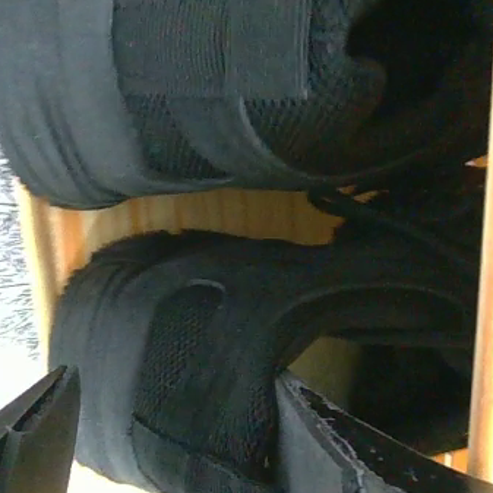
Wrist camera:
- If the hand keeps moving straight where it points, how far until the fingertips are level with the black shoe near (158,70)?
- Roughly 1.2 inches.
